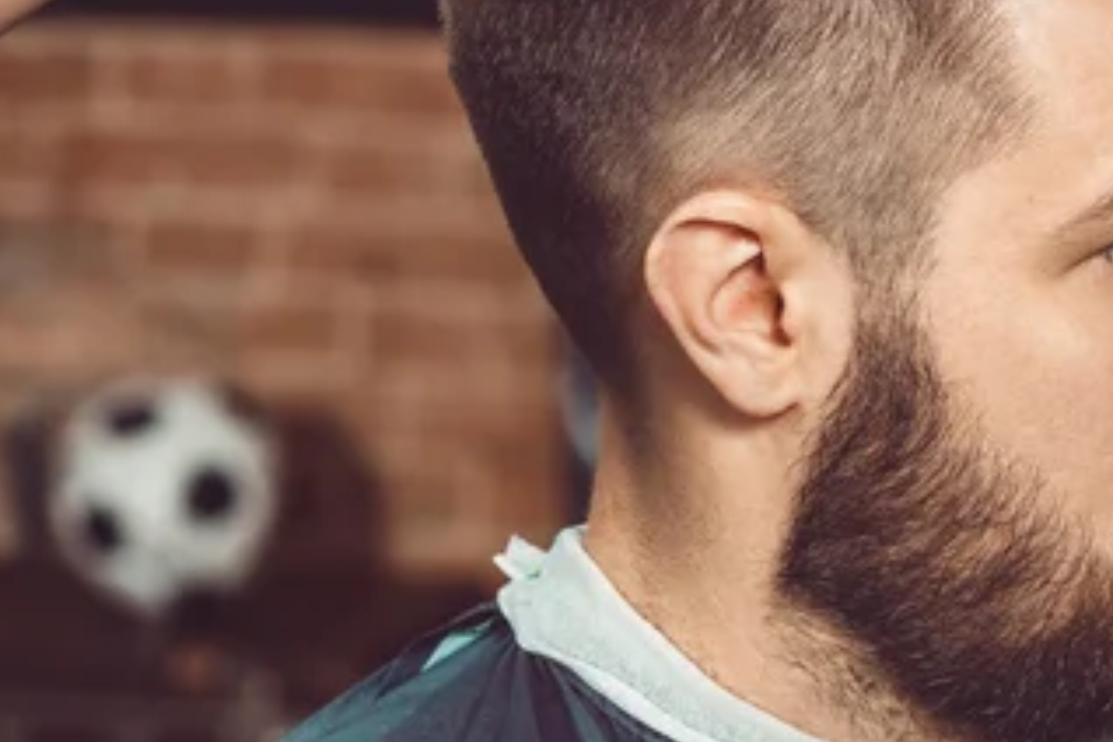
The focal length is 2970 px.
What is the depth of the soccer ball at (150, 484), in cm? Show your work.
Edges: (157, 379), (157, 619)
True span ≈ 28.7 cm
Span in pixels = 619 − 379 = 240 px
Depth = focal length × true span / span in pixels = 2970 × 28.7 / 240 = 355.2 cm
